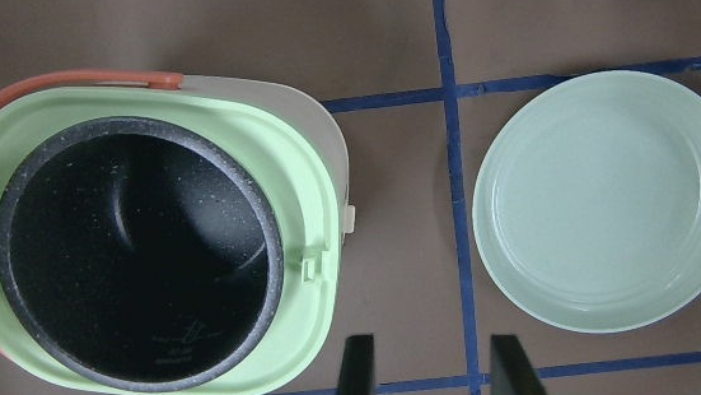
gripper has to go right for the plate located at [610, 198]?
yes

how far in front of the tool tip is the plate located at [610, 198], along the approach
Approx. 29.0 centimetres.

